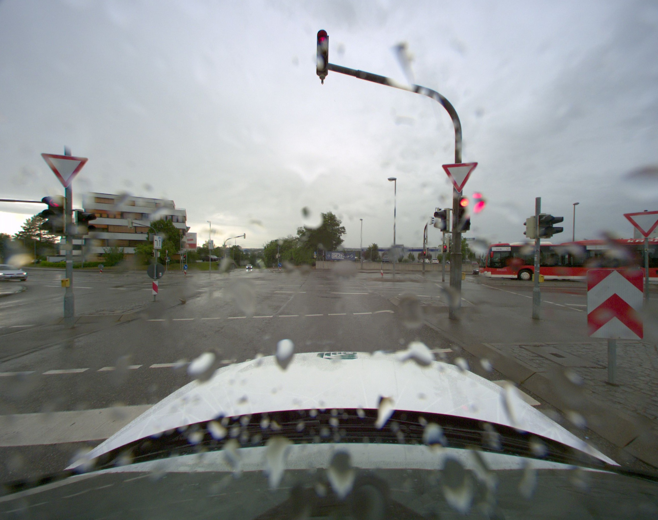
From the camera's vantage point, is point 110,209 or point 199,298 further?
point 110,209

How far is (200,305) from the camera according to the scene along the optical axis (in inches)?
356

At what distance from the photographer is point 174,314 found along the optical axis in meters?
7.43

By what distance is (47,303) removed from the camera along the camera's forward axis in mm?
10122

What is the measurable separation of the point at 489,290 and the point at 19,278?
120 ft

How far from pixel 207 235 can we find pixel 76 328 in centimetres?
3550

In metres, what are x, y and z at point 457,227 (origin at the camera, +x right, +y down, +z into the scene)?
(3.08, -0.76, 6.12)

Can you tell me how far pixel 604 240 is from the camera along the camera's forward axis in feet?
58.0

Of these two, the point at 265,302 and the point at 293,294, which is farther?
the point at 293,294

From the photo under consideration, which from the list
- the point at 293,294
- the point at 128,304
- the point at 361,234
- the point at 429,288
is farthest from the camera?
the point at 361,234

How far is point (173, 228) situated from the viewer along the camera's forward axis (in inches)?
2189

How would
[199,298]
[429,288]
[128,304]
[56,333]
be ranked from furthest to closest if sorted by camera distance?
[429,288]
[199,298]
[128,304]
[56,333]

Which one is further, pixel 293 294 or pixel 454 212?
pixel 293 294

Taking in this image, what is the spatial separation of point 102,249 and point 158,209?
14.1m

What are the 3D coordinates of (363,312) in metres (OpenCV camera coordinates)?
(0.87, 1.54, 7.16)

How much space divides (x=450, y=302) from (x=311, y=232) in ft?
152

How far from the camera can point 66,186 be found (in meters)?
5.78

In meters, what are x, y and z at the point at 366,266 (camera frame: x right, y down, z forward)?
(5.24, 1.26, 38.98)

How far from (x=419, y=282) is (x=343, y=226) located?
34989mm

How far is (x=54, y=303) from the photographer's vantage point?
1031 cm

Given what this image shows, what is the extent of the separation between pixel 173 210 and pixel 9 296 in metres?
56.0

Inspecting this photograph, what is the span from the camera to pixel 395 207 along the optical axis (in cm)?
1979

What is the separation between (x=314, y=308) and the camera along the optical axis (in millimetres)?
7782
